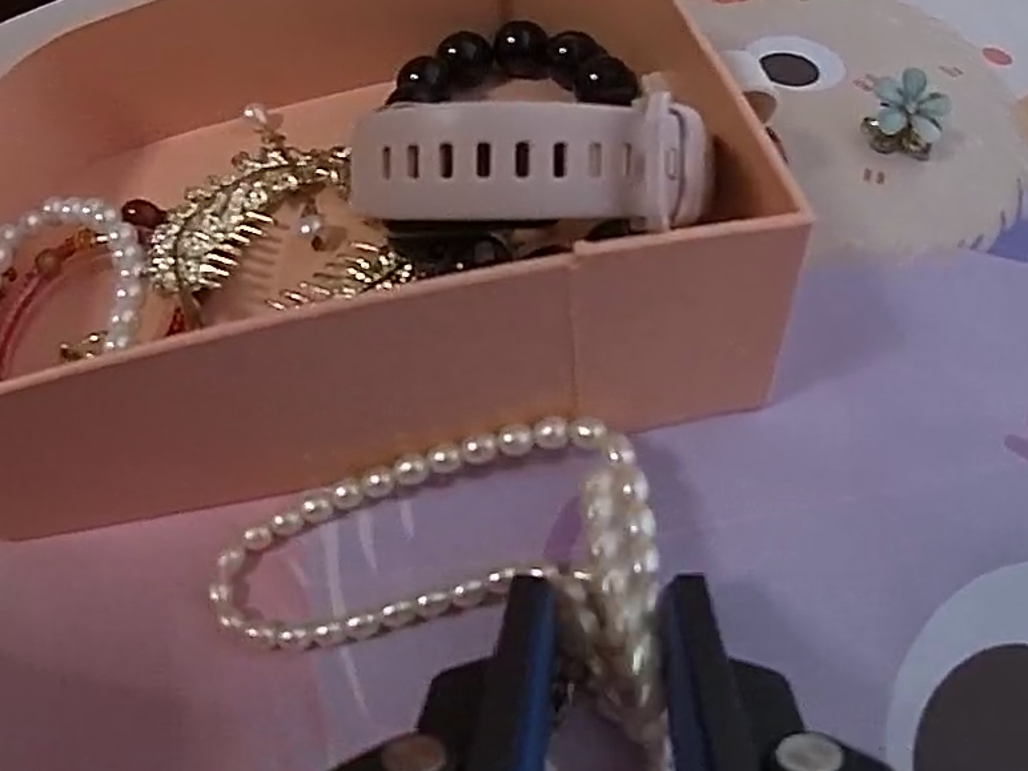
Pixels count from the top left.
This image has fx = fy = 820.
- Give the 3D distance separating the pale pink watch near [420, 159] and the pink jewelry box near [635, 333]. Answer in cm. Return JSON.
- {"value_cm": 4.3}
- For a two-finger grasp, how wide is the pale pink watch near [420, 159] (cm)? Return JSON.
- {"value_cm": 1.7}
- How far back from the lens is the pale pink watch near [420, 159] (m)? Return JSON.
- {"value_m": 0.108}
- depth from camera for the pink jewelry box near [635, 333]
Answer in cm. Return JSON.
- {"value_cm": 12.8}
